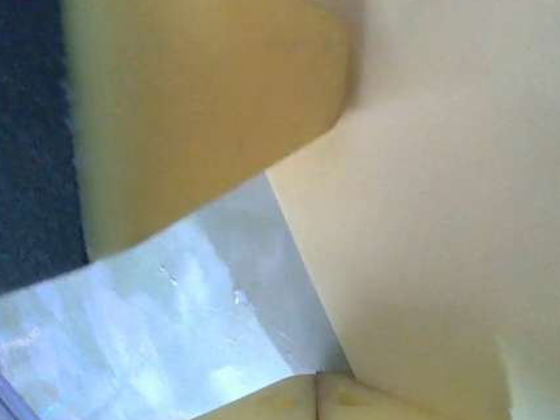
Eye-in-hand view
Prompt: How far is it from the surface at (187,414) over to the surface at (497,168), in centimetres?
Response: ~10.5 centimetres

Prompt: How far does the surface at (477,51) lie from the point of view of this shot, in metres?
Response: ~0.060 metres

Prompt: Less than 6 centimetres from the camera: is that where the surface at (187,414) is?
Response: no

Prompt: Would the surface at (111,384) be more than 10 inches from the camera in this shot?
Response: no

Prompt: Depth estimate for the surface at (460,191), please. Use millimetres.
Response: ~66 millimetres

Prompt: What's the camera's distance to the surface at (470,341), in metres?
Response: ~0.071 metres

